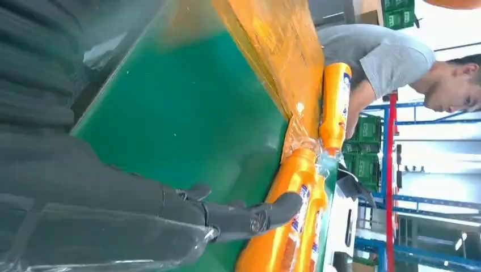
The real-world length of the bottle at <338, 73> comes to approximately 0.27 m.
The true width of the bottle at <338, 73> is 0.07 m.
From the camera's viewpoint, the closer of the label at <296, 226> and the bottle at <338, 73> is the label.
